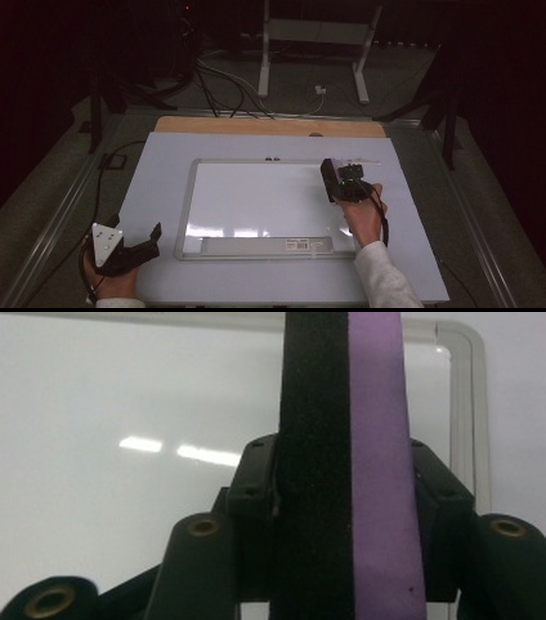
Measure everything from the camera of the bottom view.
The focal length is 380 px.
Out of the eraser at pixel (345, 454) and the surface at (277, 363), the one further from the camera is the surface at (277, 363).
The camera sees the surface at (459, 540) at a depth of 75 millimetres.
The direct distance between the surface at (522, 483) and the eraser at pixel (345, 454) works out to 139 millimetres.
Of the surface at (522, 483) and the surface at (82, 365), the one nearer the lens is the surface at (522, 483).
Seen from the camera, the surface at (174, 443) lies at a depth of 203 millimetres.
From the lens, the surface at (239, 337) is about 224 millimetres away.
